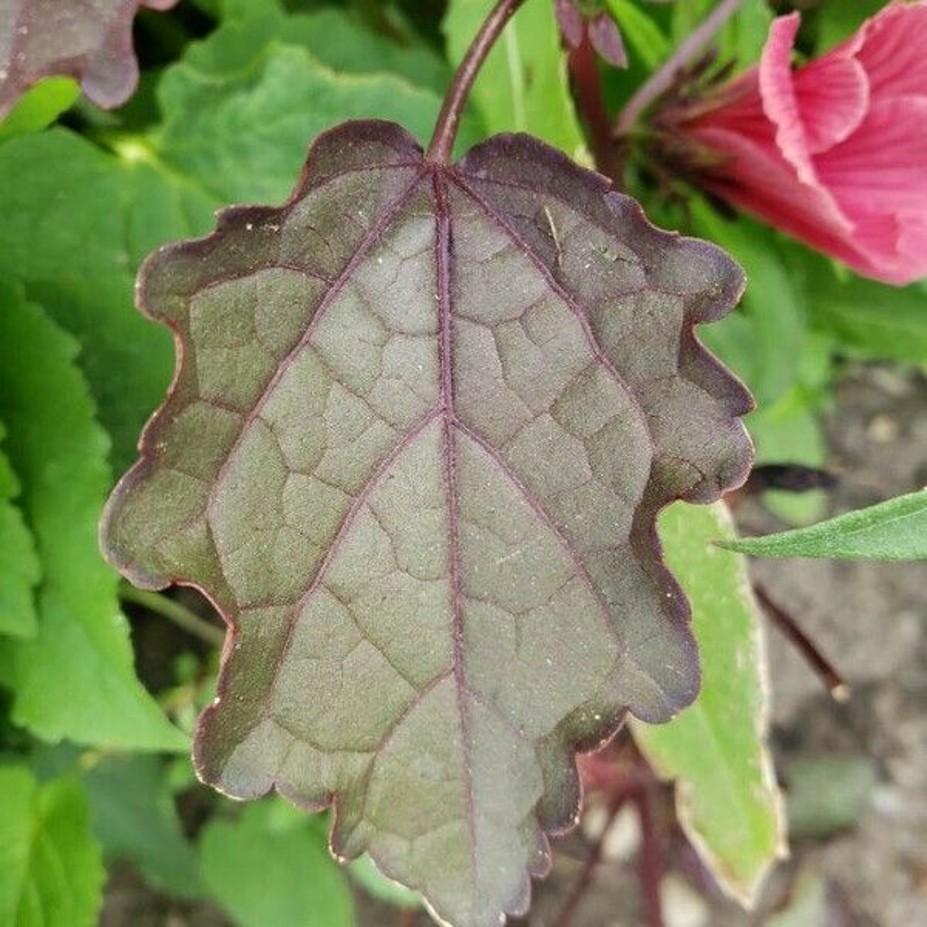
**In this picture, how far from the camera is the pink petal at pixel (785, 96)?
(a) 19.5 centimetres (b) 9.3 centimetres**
a

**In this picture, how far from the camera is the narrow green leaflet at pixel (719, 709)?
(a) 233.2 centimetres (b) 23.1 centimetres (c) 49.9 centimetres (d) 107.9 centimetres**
b

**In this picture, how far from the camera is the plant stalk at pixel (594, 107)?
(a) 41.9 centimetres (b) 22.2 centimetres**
b

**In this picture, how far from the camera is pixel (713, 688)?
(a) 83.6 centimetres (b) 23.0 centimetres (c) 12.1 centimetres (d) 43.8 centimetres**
b

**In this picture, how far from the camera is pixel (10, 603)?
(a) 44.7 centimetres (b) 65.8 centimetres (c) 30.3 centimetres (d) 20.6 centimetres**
d

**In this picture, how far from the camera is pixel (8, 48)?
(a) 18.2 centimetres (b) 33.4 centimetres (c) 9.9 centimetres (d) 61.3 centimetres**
a

